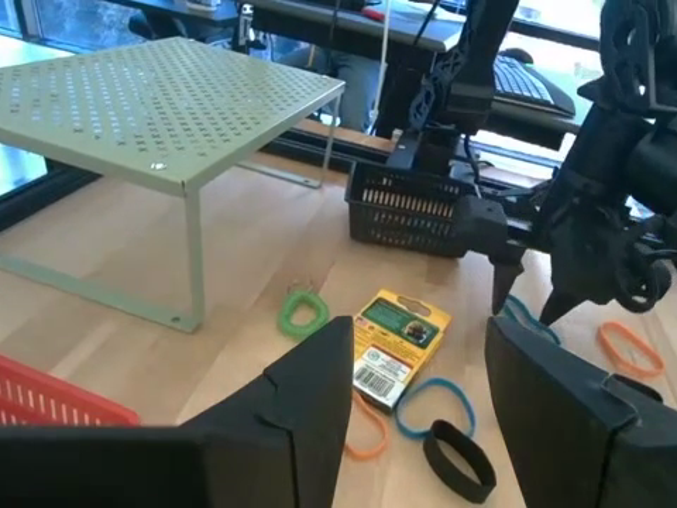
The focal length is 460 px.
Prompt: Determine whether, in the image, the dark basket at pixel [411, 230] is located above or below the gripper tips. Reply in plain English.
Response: In the image, the dark basket at pixel [411, 230] is above the gripper tips.

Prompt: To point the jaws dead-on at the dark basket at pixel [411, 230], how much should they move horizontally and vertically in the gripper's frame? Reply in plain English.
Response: To center the dark basket at pixel [411, 230] on the tool axis, the gripper moves 2.5 centimetres right and 8.3 centimetres down.

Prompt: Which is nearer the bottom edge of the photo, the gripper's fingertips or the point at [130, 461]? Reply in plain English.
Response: The point at [130, 461] is closer to the bottom edge than the gripper's fingertips.

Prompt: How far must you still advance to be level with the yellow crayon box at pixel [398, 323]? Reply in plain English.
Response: The along-axis distance from the fingertips to the yellow crayon box at pixel [398, 323] works out to 25.2 centimetres.

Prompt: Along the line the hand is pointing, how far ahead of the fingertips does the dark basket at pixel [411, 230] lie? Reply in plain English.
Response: Along the gripper's pointing direction, the dark basket at pixel [411, 230] lies ahead of the fingertips by 37.1 centimetres.

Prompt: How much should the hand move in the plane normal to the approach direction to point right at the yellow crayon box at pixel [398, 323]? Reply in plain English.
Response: The in-plane displacement from the gripper axis to the yellow crayon box at pixel [398, 323] amounts to 0.8 centimetres right and 13.0 centimetres down.

